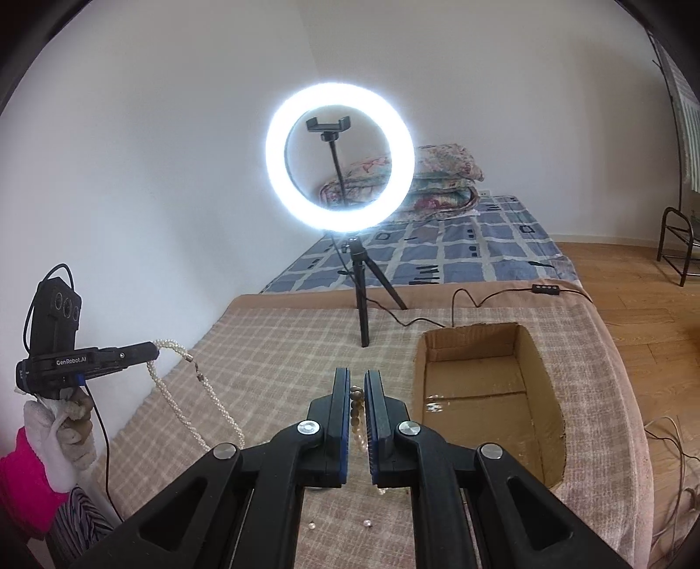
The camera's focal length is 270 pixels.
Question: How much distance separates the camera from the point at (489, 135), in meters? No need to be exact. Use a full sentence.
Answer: The distance from the camera to the point at (489, 135) is 1.17 meters.

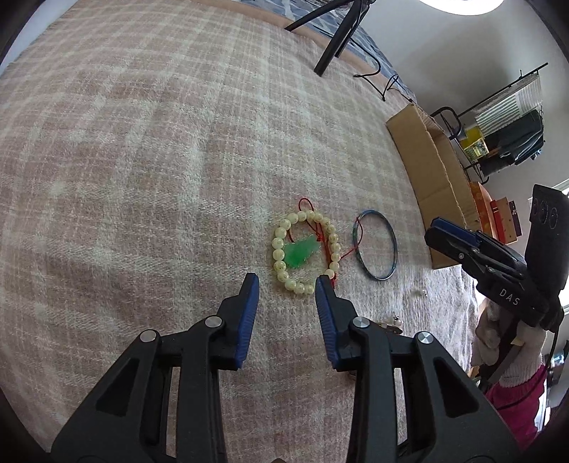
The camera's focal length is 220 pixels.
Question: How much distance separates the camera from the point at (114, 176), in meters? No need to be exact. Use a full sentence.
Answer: The distance from the camera to the point at (114, 176) is 0.10 meters.

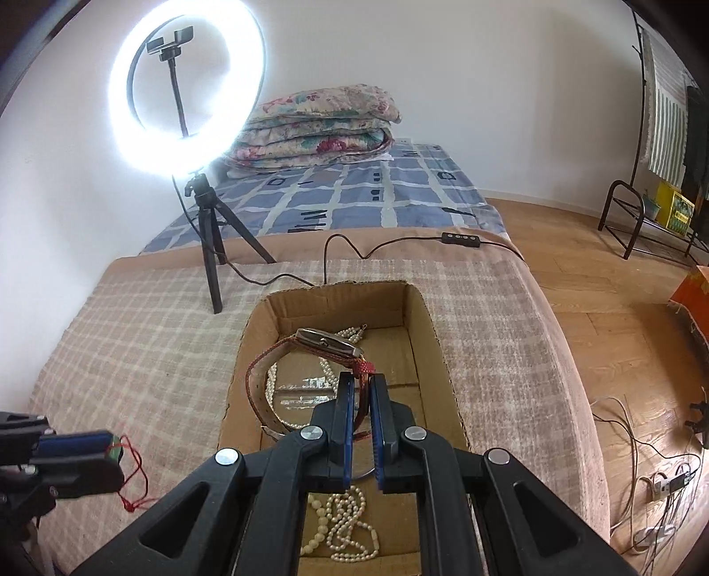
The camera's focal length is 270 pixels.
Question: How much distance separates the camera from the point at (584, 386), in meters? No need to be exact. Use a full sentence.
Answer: The distance from the camera to the point at (584, 386) is 0.53 meters.

